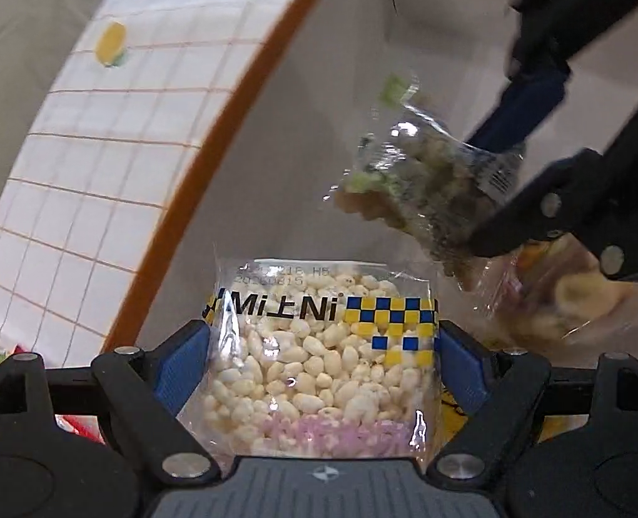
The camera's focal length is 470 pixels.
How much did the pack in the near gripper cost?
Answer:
Can't tell from the photo.
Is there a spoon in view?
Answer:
No, no spoon is visible.
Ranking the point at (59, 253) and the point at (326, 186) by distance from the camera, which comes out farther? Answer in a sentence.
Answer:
Between the point at (59, 253) and the point at (326, 186), the one lying at greater depth is the point at (59, 253).
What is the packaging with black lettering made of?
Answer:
It seems to be made of clear plastic.
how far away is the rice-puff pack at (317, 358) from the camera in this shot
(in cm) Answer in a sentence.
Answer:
The photo places the rice-puff pack at (317, 358) at a depth of 12.3 centimetres.
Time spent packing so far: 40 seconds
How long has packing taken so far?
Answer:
Packing has taken 40 seconds so far.
